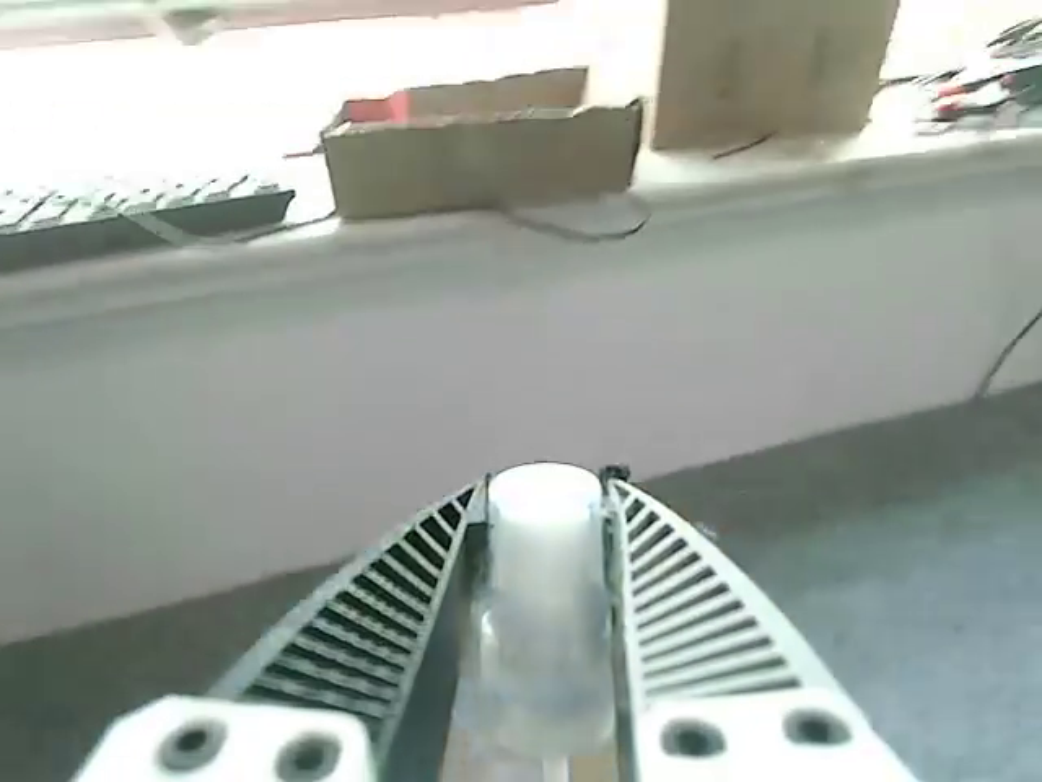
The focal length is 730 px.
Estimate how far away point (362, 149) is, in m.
0.405
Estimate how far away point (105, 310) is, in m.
0.433
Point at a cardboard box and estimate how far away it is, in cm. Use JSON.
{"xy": [515, 139], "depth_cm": 41.3}
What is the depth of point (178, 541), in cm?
53.3
